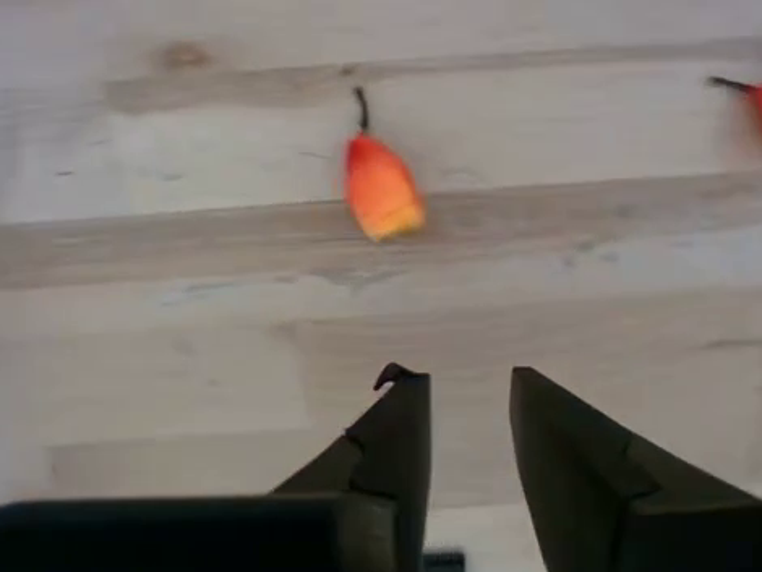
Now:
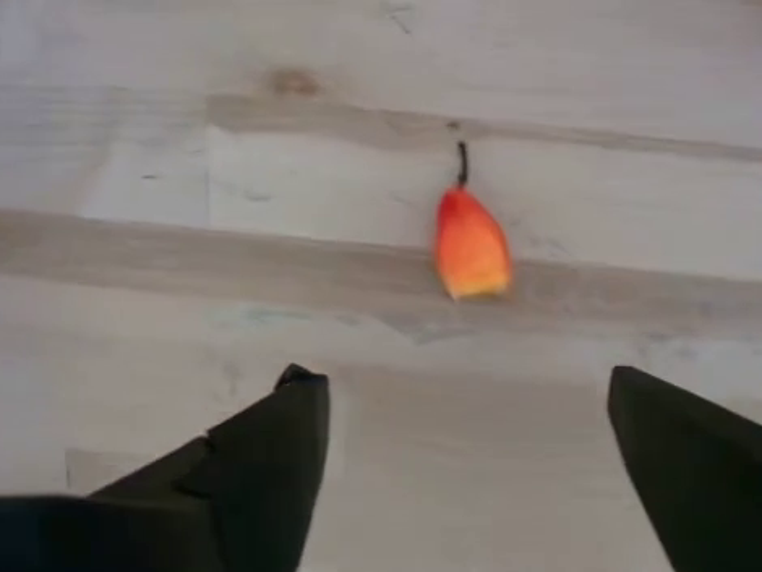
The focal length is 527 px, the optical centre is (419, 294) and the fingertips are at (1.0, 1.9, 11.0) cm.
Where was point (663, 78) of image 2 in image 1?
out of view
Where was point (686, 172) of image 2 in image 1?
[581, 80]
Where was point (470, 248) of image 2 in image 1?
[379, 190]
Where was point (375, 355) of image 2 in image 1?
[314, 308]
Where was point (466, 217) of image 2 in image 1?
[371, 161]
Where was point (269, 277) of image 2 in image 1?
[201, 252]
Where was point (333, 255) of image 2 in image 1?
[255, 220]
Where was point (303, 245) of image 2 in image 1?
[226, 215]
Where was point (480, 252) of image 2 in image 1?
[389, 193]
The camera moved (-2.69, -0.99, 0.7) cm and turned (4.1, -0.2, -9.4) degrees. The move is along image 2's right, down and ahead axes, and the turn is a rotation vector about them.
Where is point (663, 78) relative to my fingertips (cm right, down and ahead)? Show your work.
Same point in image 1: out of view, so can't triangulate
Depth by eye ≈ 18.9 cm
Right of the camera ≈ 8.9 cm
Down from the camera ≈ -7.8 cm
From the fingertips = (right, down, depth) - fingertips = (8.9, -7.8, 18.9) - (1.0, 1.9, 11.0) = (7.9, -9.7, 7.9) cm
Between the fingers? no
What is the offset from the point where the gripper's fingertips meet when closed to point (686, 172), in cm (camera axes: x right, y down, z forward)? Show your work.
Same point in image 1: (581, 80)
Lens distortion: small
Without the rotation = (581, 80) rotated by (-4.1, 0.2, 9.4) degrees = (608, 151)
Parallax in x = 608 - 686 = -78 px
Pixels from centre = 608 - 419 = 189 px
Depth = (focal length · move right - pixels from centre · move ahead) / parallax = (527 · (-2.69) - 189 · 0.7) / (-78) = (-1417.63 - 132.3) / (-78) = -1549.93 / (-78) = 19.9 cm
Right of the camera = (x - centre x) · depth / focal length = (686 - 419) · 19.9 / 527 = 10.1 cm
Down from the camera = (y - centre y) · depth / focal length = (172 - 294) · 19.9 / 527 = -4.6 cm
From the fingertips = (right, down, depth) - fingertips = (10.1, -4.6, 19.9) - (1.0, 1.9, 11.0) = (9.1, -6.5, 8.9) cm
Between the fingers? no
